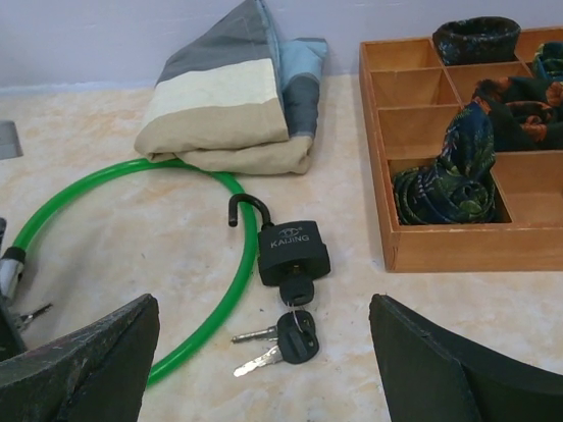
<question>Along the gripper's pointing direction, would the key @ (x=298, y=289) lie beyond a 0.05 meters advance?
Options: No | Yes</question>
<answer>Yes</answer>
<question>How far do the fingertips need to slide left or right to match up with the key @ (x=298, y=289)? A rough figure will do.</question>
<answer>right: 0.02 meters</answer>
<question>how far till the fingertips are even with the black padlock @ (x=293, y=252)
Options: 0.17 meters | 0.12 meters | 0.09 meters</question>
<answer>0.12 meters</answer>
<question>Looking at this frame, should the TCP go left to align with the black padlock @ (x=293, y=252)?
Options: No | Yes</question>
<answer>No</answer>
